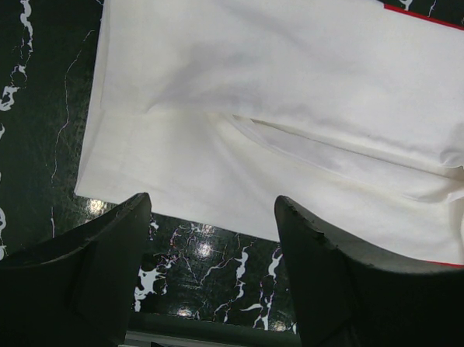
Prompt: how far ahead along the gripper direction is the white fabric near (x=214, y=168)
(in cm)
Response: 9.1 centimetres along the approach axis.

